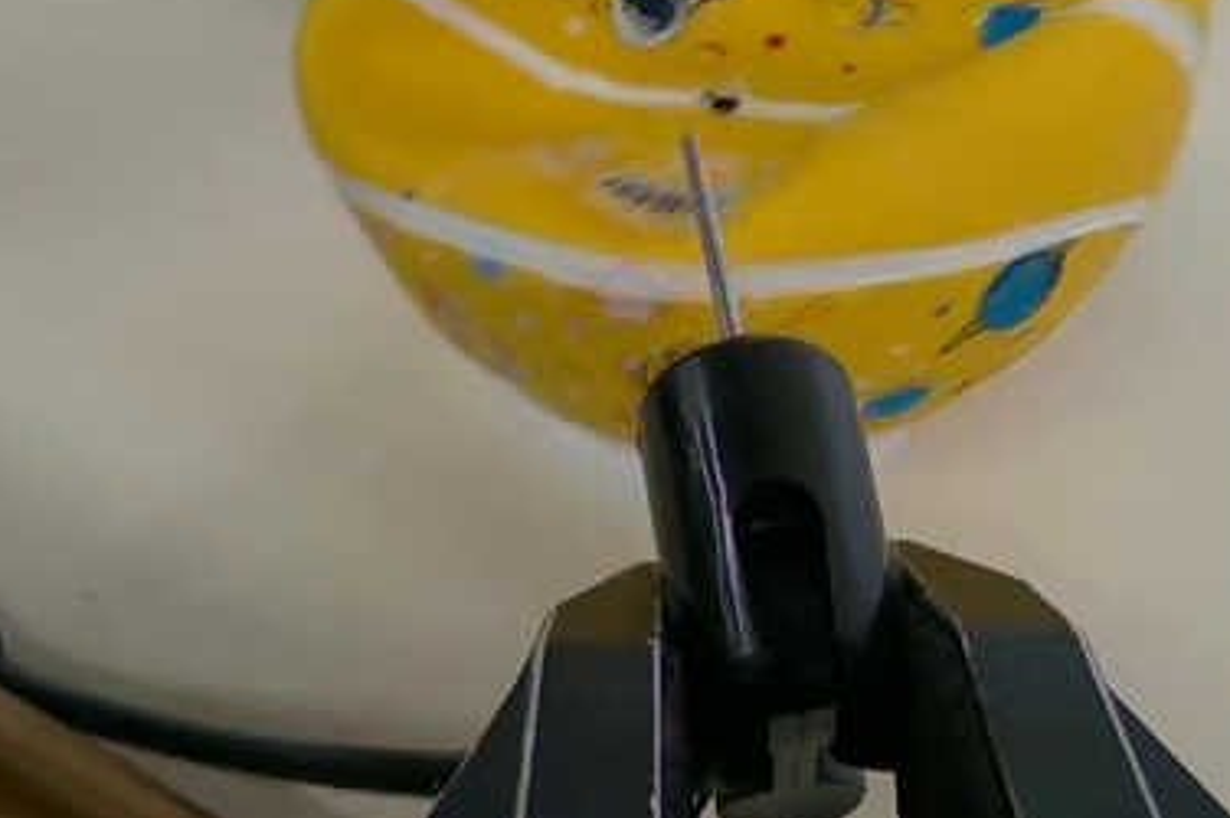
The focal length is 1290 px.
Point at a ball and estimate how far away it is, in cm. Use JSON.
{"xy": [750, 37], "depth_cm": 25.5}
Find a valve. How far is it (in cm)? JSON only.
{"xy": [718, 106], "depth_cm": 25.0}
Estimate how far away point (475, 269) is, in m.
0.225
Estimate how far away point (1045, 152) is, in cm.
20.8
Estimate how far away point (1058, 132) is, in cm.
20.7
